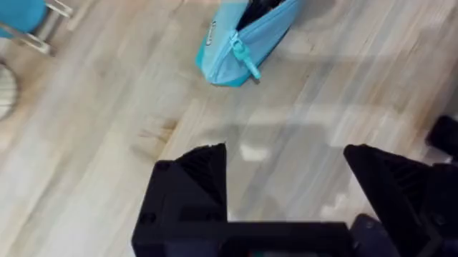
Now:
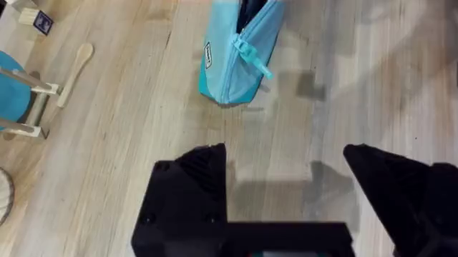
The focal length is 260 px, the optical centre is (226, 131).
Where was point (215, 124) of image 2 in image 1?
[201, 96]
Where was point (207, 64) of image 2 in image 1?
[208, 42]
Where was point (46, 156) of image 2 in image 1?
[50, 73]
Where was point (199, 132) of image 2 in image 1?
[185, 97]
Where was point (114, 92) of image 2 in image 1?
[122, 34]
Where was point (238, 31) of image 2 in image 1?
[238, 28]
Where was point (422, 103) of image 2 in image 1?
[385, 143]
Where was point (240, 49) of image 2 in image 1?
[233, 46]
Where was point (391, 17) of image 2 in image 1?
[401, 51]
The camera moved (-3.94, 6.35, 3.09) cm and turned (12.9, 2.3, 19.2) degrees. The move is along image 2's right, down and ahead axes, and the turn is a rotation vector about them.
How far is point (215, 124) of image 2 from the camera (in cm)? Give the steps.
Same point in image 1: (201, 96)
Lens distortion: small
Corrected for the turn = (201, 96) rotated by (-12.9, -2.3, -19.2) degrees = (190, 166)
Shift in y = 166 - 124 = 42 px
Pixels from centre = 166 - 131 = 35 px
Depth = (focal length * move down - pixels from centre * move ahead) / shift = (260 * 6.35 - 35 * 3.09) / 42 = (1651 - 108.15) / 42 = 1542.85 / 42 = 36.7 cm
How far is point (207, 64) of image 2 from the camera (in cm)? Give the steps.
Same point in image 1: (208, 42)
Lens distortion: small
Corrected for the turn = (208, 42) rotated by (-12.9, -2.3, -19.2) degrees = (181, 114)
Shift in y = 114 - 64 = 50 px
Pixels from centre = 114 - 131 = -17 px
Depth = (focal length * move down - pixels from centre * move ahead) / shift = (260 * 6.35 - (-17) * 3.09) / 50 = (1651 - (-52.53)) / 50 = 1703.53 / 50 = 34.1 cm
